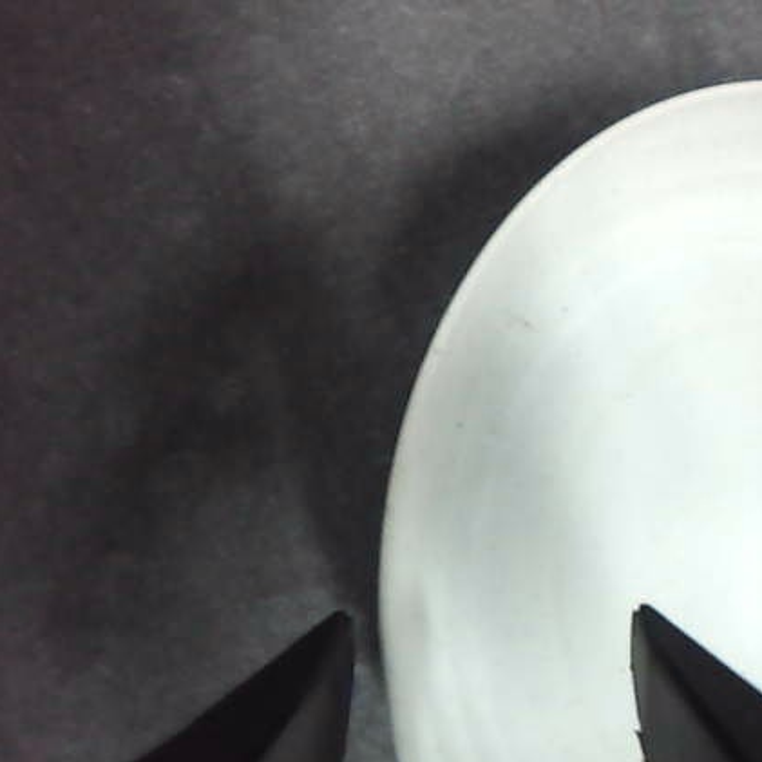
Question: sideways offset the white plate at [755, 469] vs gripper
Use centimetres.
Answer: Right by 6.1 centimetres

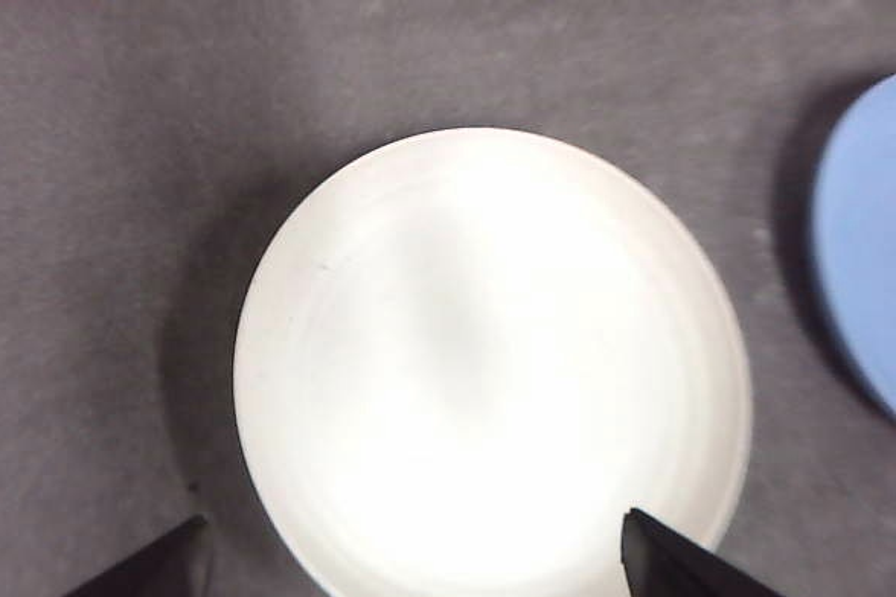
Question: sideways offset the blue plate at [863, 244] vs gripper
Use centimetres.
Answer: Right by 20.8 centimetres

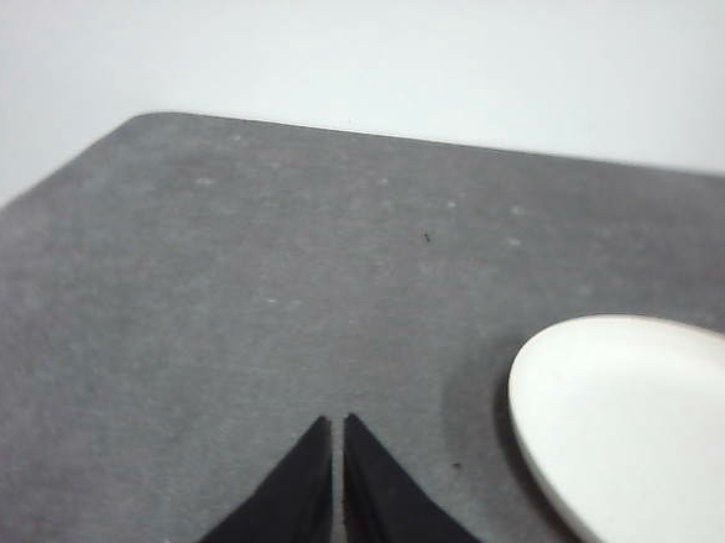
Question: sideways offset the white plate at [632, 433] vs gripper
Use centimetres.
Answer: Right by 15.6 centimetres

